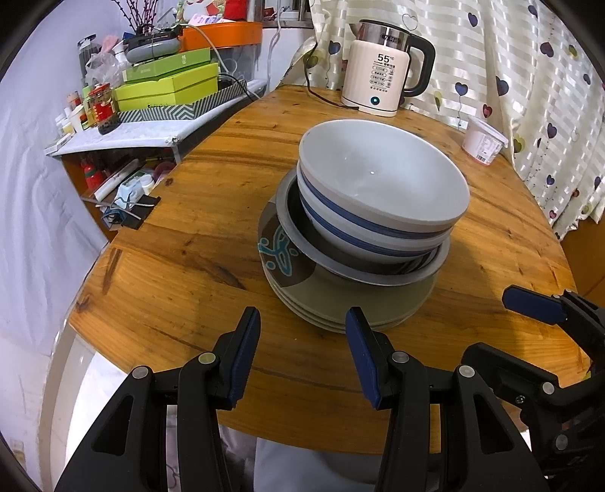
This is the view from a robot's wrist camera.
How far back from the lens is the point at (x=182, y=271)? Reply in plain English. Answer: 18.5 centimeters or so.
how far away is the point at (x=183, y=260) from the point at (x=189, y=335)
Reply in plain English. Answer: approx 7.1 centimeters
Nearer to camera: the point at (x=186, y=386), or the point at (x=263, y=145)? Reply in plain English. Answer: The point at (x=186, y=386), by the look of it.
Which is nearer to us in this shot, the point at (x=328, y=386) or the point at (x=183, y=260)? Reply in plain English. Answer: The point at (x=328, y=386) sits closer.
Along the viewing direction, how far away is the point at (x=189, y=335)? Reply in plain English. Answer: That's 15.3 centimeters.
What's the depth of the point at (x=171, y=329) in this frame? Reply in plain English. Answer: Roughly 15.4 centimeters from the viewpoint.
